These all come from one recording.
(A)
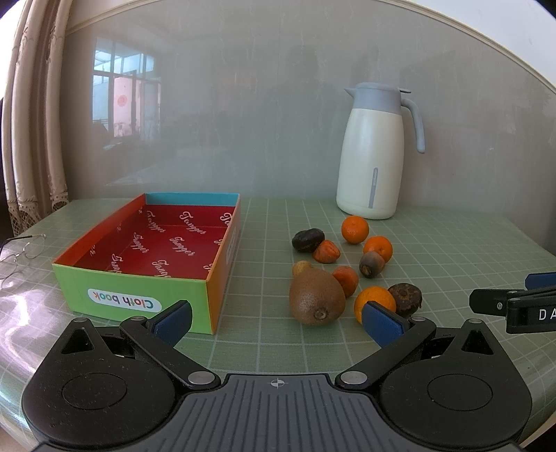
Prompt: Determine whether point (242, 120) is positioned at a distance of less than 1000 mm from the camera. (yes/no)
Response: yes

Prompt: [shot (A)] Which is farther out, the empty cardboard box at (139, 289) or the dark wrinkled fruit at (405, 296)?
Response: dark wrinkled fruit

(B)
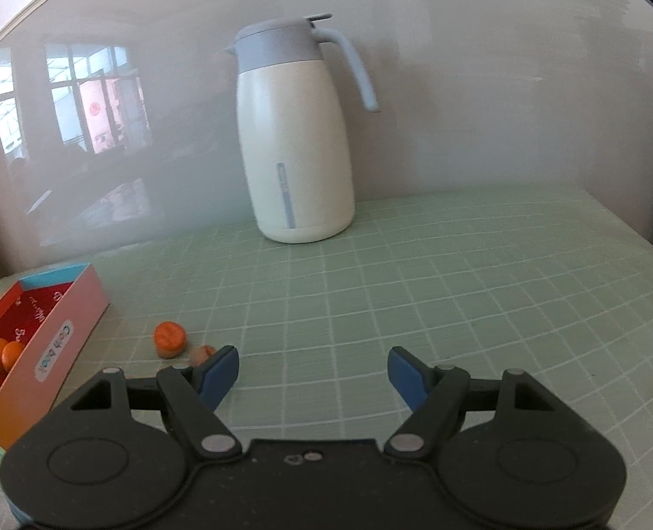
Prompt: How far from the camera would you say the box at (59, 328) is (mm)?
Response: 231

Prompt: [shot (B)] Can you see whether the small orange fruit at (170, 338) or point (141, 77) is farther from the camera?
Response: point (141, 77)

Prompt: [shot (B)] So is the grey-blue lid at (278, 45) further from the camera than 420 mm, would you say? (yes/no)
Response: no

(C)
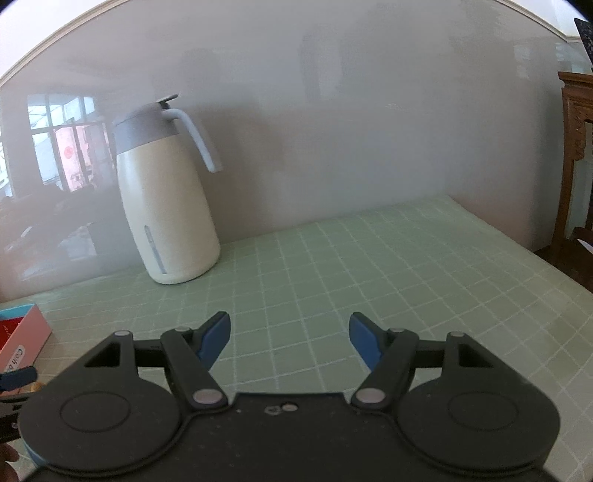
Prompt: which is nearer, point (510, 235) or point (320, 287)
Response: point (320, 287)

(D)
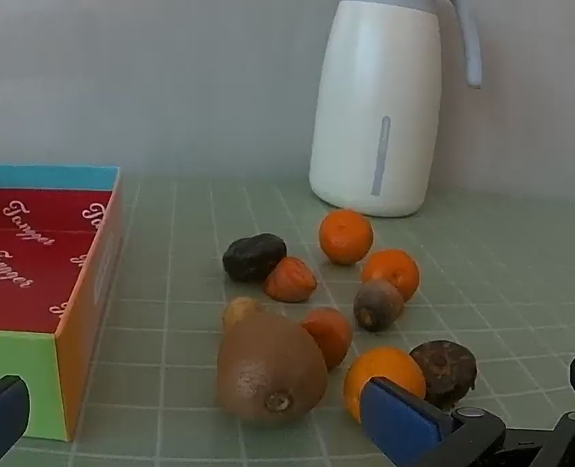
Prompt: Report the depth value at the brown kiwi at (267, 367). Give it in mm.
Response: 212

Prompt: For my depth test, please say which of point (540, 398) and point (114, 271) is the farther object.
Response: point (114, 271)

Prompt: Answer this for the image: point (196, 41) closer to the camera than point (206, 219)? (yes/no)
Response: no

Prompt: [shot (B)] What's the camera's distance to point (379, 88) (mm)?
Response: 411

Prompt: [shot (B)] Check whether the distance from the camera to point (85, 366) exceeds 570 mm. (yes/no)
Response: no

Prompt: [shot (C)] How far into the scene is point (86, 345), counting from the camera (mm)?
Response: 294

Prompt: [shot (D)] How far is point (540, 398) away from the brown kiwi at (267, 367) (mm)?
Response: 178

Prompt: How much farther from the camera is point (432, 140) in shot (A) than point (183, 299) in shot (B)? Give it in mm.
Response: 217

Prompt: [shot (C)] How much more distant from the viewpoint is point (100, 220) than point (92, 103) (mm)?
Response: 98

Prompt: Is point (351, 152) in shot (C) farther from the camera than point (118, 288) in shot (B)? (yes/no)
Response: yes

